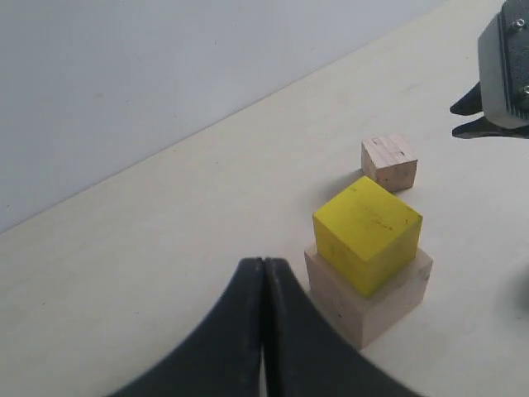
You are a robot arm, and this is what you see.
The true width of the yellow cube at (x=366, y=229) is 8.1 cm.
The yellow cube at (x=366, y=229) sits 30.9 cm from the camera.
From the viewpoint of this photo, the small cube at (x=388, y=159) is 47.0 cm away.
